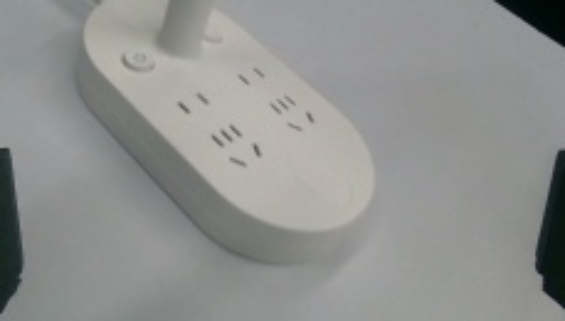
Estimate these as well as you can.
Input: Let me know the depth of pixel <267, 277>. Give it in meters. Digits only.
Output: 0.251
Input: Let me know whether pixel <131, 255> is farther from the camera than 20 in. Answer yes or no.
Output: No
